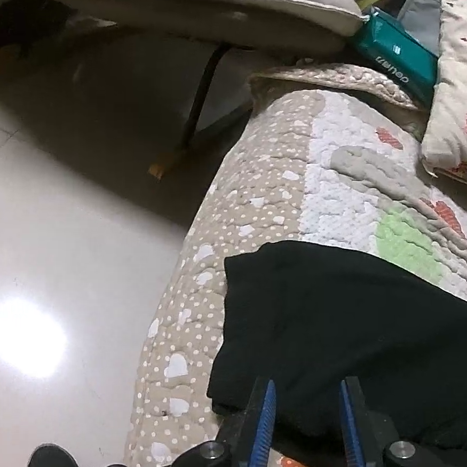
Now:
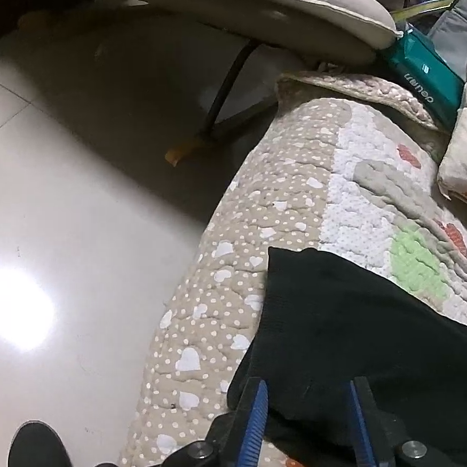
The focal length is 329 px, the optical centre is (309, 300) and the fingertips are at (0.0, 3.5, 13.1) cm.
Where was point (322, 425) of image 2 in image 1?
[314, 419]
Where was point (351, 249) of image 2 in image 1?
[333, 237]
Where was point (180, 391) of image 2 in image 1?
[170, 398]
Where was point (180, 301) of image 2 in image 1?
[166, 309]
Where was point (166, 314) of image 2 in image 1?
[153, 323]
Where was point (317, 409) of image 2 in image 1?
[306, 403]
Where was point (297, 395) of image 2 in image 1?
[289, 392]
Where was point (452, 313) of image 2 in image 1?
[451, 291]
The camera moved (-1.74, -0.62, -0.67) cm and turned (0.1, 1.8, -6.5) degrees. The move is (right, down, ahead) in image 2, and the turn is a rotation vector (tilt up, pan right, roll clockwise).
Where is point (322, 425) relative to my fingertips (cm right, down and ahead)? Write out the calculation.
Same point in image 1: (314, 419)
Lens distortion: small
Corrected for the turn = (314, 419) rotated by (-0.1, -1.8, 6.5) degrees = (290, 419)
Parallax in x = 290 - 322 = -32 px
Pixels from centre = 290 - 309 = -19 px
Depth = (focal length * move right - pixels from centre * move ahead) / parallax = (329 * (-1.74) - (-19) * (-0.67)) / (-32) = (-572.46 - 12.73) / (-32) = -585.19 / (-32) = 18.3 cm
Right of the camera ≈ 0.8 cm
Down from the camera ≈ 7.3 cm
Offset = (right, down, depth) - fingertips = (0.8, 7.3, 18.3) - (0.0, 3.5, 13.1) = (0.8, 3.8, 5.2) cm
If I closed now, would that point be between the fingertips? no
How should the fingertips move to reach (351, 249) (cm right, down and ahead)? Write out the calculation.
Same point in image 1: (333, 237)
Lens distortion: small
Corrected for the turn = (333, 237) rotated by (-0.1, -1.8, 6.5) degrees = (330, 240)
Parallax in x = 330 - 351 = -21 px
Pixels from centre = 330 - 309 = 21 px
Depth = (focal length * move right - pixels from centre * move ahead) / parallax = (329 * (-1.74) - 21 * (-0.67)) / (-21) = (-572.46 - (-14.07)) / (-21) = -558.39 / (-21) = 26.6 cm
Right of the camera = (x - centre x) * depth / focal length = (351 - 309) * 26.6 / 329 = 3.4 cm
Down from the camera = (y - centre y) * depth / focal length = (249 - 300) * 26.6 / 329 = -4.1 cm
Offset = (right, down, depth) - fingertips = (3.4, -4.1, 26.6) - (0.0, 3.5, 13.1) = (3.4, -7.6, 13.5) cm
If I closed now, would that point be between the fingertips? no
